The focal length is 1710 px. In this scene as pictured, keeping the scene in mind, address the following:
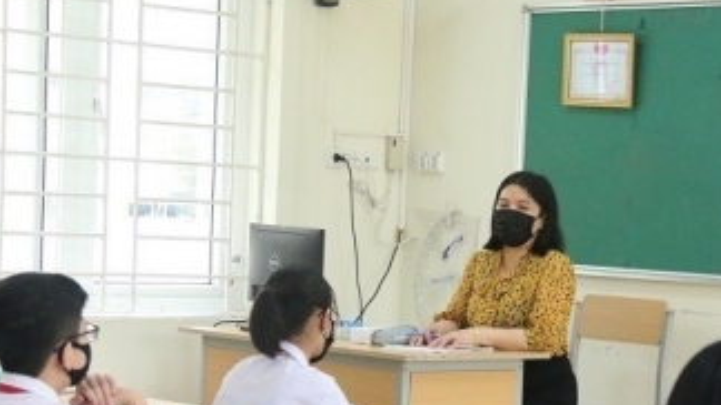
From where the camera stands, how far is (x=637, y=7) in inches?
283

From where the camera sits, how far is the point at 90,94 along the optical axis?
24.0 ft

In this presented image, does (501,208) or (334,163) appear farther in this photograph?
(334,163)

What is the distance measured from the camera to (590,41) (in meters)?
7.34

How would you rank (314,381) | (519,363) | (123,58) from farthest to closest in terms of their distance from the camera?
(123,58)
(519,363)
(314,381)

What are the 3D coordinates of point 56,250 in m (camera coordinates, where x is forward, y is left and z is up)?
(7.28, 1.29, -0.20)

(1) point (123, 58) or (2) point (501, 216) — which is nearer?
(2) point (501, 216)

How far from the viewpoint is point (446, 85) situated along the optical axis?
26.5 ft

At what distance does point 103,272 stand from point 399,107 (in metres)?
1.73

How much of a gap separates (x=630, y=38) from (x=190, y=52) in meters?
1.96

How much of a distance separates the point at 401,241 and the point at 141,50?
63.8 inches

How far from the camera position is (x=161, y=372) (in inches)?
291

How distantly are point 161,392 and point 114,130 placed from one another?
1.15 metres

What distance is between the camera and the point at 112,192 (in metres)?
7.42

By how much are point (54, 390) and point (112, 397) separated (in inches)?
10.0

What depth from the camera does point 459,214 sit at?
7.97 meters

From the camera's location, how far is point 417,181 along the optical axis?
8175 mm

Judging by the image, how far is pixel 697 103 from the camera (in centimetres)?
696

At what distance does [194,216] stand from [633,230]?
1.99m

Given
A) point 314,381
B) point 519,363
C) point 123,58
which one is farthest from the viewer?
point 123,58

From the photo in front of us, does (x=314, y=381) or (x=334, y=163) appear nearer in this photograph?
(x=314, y=381)

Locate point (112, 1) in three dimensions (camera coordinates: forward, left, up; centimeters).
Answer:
(729, 105, 85)

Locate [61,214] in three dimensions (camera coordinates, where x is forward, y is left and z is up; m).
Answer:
(7.27, 1.26, -0.05)
